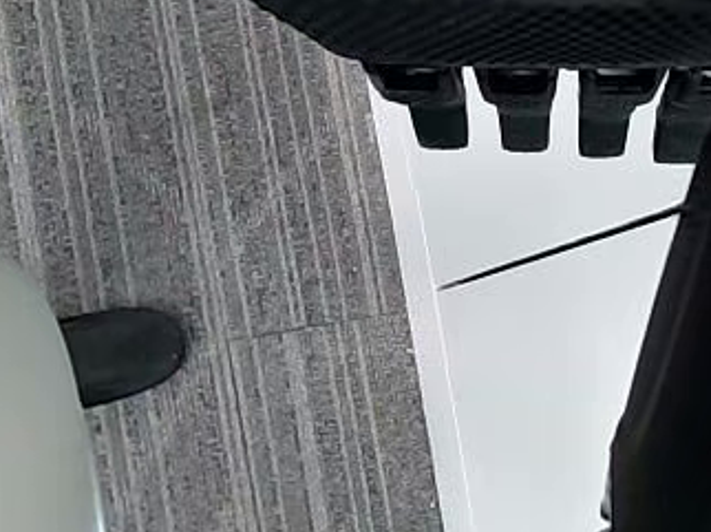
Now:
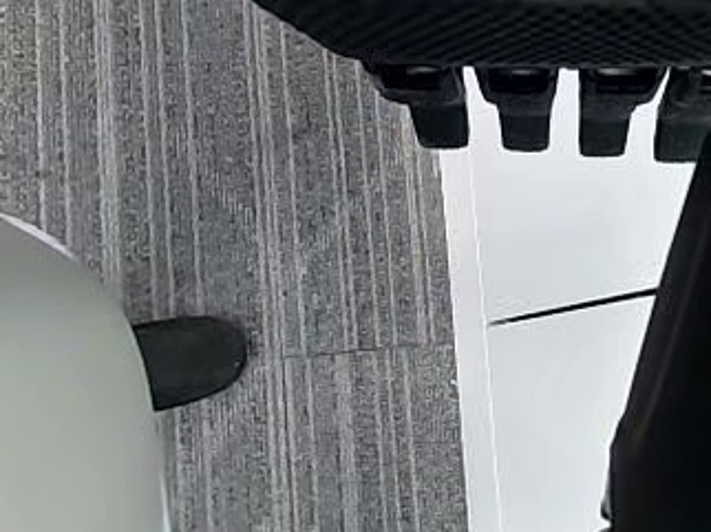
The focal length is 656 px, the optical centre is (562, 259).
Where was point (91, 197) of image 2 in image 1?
[1, 188]
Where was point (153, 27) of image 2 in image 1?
[48, 0]
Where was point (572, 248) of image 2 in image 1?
[512, 202]
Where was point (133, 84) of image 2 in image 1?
[33, 64]
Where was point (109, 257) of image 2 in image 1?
[27, 250]
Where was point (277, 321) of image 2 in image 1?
[217, 303]
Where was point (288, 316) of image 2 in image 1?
[228, 297]
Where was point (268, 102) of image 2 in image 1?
[182, 73]
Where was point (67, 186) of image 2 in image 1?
out of view
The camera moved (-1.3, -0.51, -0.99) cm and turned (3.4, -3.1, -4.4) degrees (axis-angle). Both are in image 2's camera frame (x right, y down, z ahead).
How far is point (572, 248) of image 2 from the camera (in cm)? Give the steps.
Same point in image 1: (512, 202)
Lens distortion: small
With the camera's turn undone = (512, 202) rotated by (-3.4, 3.1, 4.4) degrees = (551, 239)
Shift in x = 551 - 572 = -21 px
Pixels from centre = 551 - 562 = -11 px
Depth = (focal length * move right - pixels from centre * move ahead) / shift = (656 * (-1.3) - (-11) * (-0.99)) / (-21) = (-852.8 - 10.89) / (-21) = -863.69 / (-21) = 41.1 cm
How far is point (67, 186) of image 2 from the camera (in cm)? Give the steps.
Same point in image 1: out of view, so can't triangulate
Depth by eye ≈ 53.1 cm
